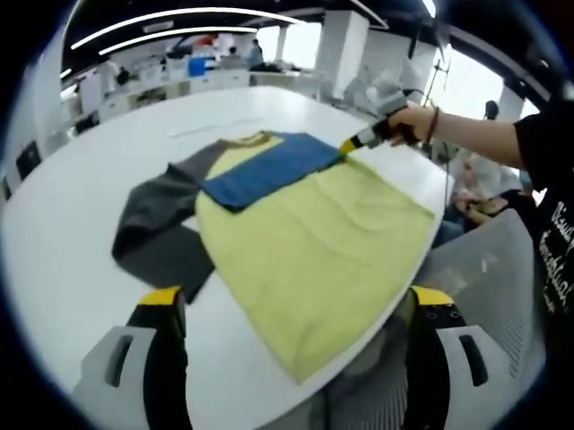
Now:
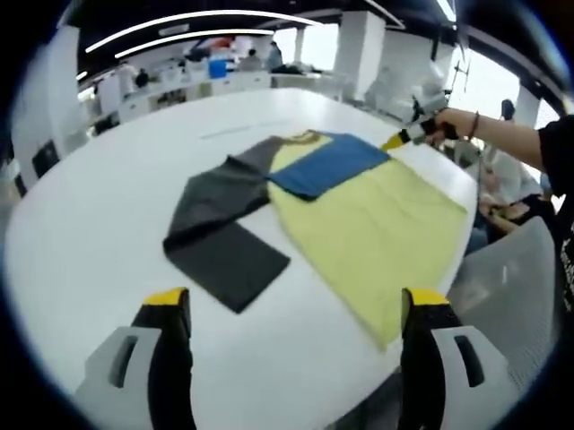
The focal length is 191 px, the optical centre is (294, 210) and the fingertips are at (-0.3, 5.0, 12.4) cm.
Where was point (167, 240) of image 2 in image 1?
[114, 247]
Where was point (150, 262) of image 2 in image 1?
[100, 267]
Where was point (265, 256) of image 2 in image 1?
[203, 259]
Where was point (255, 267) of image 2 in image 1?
[193, 269]
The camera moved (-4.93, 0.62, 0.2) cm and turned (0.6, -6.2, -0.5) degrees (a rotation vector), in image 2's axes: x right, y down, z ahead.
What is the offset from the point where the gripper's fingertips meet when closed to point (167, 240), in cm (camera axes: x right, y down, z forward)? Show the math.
Match in image 1: (114, 247)
Lens distortion: too large to triangulate
Depth ≈ 19.2 cm
Right of the camera ≈ -15.3 cm
Down from the camera ≈ 3.6 cm
From the fingertips = (right, down, depth) − fingertips = (-15.3, 3.6, 19.2) − (-0.3, 5.0, 12.4) = (-15.0, -1.4, 6.8) cm
Between the fingers? no
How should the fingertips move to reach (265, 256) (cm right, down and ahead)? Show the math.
Match in image 1: (203, 259)
Lens distortion: too large to triangulate
Depth ≈ 20.6 cm
Right of the camera = (x − centre x) × depth ÷ focal length = (265 − 294) × 20.6 ÷ 191 = -3.1 cm
Down from the camera = (y − centre y) × depth ÷ focal length = (256 − 210) × 20.6 ÷ 191 = 5.0 cm
From the fingertips = (right, down, depth) − fingertips = (-3.1, 5.0, 20.6) − (-0.3, 5.0, 12.4) = (-2.8, 0.0, 8.2) cm
Between the fingers? no
